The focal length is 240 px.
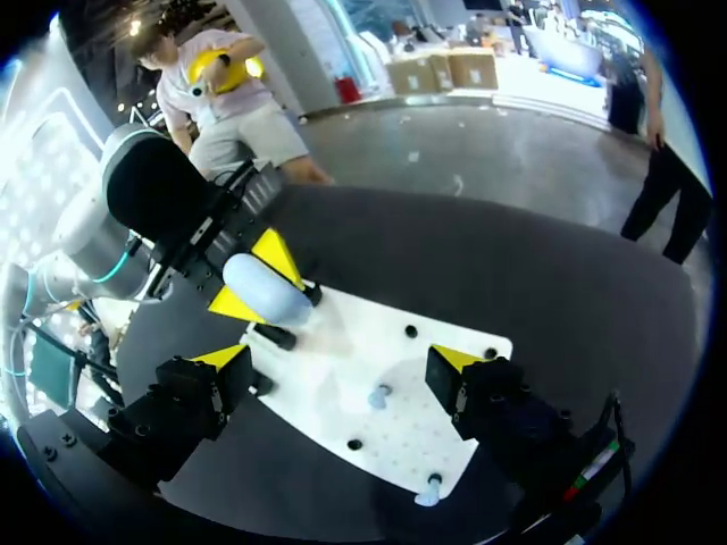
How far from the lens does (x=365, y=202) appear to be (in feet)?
1.190

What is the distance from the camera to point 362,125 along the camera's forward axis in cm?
233.3

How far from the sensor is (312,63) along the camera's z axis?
2.293 meters

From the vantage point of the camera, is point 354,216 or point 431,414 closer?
point 431,414

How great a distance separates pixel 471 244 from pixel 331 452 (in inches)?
10.64

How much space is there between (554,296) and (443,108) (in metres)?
2.634

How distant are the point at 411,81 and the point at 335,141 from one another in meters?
1.245

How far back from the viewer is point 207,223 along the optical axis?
0.154 metres

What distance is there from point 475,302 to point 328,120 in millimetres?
3290

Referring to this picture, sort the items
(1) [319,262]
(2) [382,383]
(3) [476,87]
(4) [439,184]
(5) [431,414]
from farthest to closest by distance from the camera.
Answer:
(3) [476,87] → (4) [439,184] → (1) [319,262] → (2) [382,383] → (5) [431,414]

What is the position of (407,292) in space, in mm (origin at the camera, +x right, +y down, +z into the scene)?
(62, 29, 253)

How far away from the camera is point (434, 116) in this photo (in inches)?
77.35

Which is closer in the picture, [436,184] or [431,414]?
[431,414]

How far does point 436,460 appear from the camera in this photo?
0.141 m

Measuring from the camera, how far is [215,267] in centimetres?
15.5

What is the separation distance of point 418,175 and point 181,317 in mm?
1540

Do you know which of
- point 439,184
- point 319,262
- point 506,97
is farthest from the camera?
point 506,97

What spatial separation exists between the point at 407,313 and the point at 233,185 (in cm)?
19.7

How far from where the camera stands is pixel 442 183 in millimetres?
1373

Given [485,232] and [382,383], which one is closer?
[382,383]

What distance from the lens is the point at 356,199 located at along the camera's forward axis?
37.5 cm

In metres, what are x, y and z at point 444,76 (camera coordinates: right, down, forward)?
(1.080, -2.139, 1.940)

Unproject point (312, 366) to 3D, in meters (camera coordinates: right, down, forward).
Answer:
(-0.039, 0.108, 0.238)
